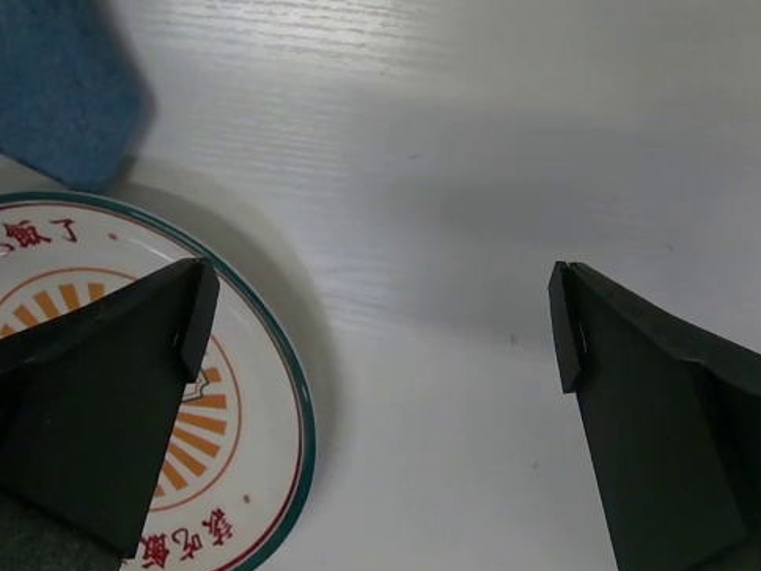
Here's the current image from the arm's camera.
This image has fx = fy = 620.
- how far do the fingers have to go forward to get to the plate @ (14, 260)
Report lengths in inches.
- roughly 2.5 inches
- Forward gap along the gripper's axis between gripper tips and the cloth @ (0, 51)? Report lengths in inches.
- roughly 3.8 inches
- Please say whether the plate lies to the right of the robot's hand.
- nope
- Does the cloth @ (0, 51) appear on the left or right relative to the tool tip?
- left
